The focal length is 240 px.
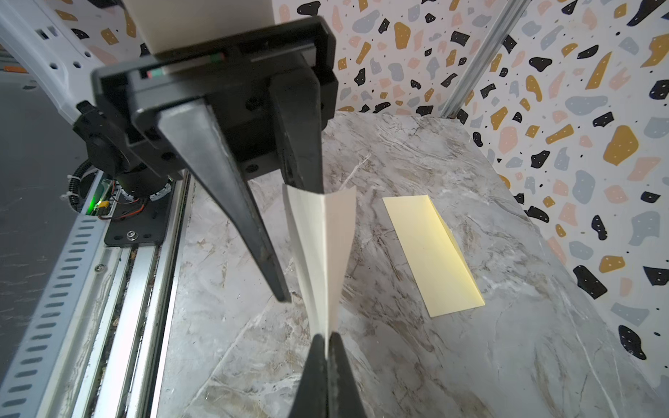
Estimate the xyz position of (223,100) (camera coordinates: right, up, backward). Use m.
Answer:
(-0.045, 0.041, -0.097)

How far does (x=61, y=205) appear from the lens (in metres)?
0.342

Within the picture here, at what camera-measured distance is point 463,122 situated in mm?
767

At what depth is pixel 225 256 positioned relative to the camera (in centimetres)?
35.9

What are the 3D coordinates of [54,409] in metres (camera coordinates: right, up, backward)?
(-0.279, -0.187, -0.233)

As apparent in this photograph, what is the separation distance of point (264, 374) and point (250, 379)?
0.65 inches

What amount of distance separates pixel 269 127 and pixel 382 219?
14.50 inches

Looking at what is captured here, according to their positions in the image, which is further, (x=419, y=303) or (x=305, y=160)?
(x=419, y=303)

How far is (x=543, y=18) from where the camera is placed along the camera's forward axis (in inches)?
21.71

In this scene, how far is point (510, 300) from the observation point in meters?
0.433

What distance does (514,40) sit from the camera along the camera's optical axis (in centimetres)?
61.2

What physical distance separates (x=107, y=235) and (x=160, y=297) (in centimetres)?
11.7

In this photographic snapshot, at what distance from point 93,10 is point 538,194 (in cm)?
99.4

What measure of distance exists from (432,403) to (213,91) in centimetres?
39.5

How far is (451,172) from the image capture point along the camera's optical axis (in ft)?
1.967

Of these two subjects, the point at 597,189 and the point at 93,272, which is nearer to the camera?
the point at 93,272

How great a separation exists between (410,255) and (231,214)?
396 mm

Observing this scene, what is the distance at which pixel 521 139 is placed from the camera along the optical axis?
608 mm

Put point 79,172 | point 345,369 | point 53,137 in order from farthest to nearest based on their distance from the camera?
point 53,137, point 79,172, point 345,369

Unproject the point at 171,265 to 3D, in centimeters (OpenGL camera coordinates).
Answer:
(-23.5, -7.6, -34.3)

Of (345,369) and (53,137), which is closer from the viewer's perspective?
(345,369)

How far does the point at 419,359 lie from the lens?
1.126 ft

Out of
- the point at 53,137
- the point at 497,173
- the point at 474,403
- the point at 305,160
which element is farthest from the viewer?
the point at 497,173
